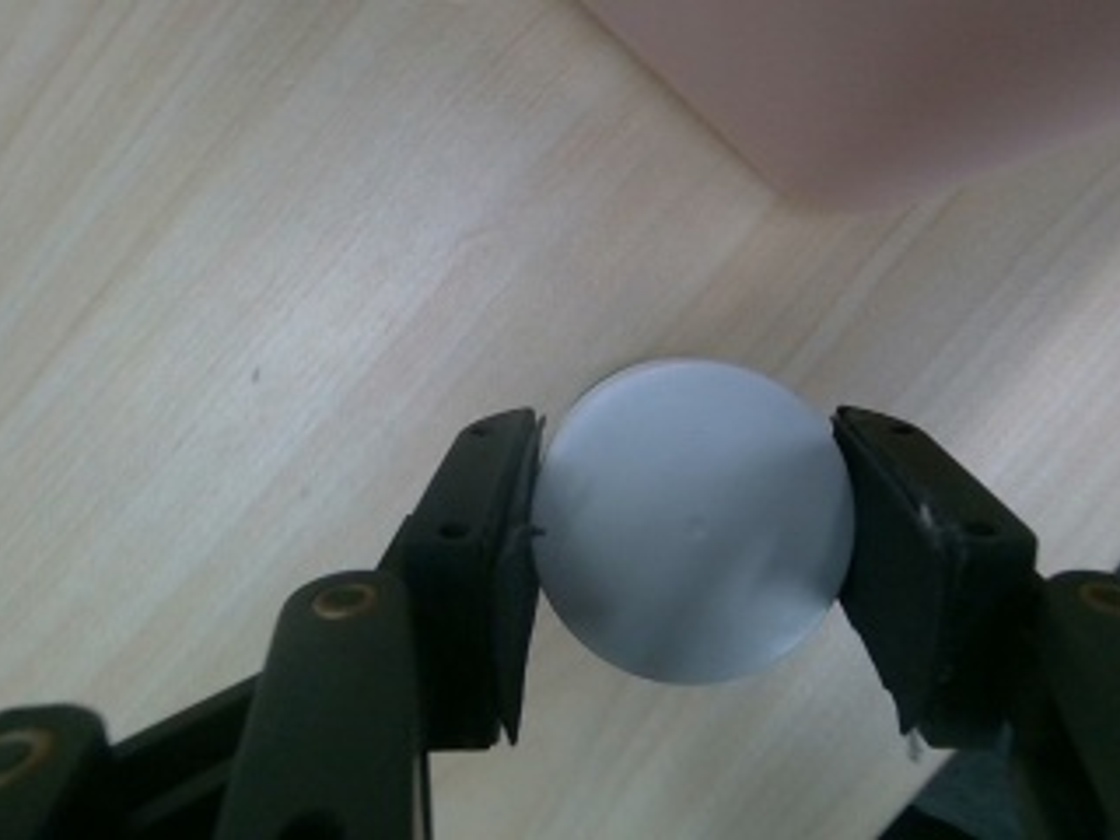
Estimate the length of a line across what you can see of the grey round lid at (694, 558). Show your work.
True size ~ 4.0 cm
Endpoints: (694, 362), (694, 684)
Apparent size = 684 - 362 = 322 px
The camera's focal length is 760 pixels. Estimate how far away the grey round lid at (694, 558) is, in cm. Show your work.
Distance = focal length * true size / apparent size = 760 * 4.0 / 322 = 9.4 cm
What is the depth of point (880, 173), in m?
0.113
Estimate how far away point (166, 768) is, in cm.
6.3
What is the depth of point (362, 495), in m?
0.149
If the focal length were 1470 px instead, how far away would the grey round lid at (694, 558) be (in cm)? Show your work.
Distance = focal length * true size / apparent size = 1470 * 4.0 / 322 = 18.3 cm
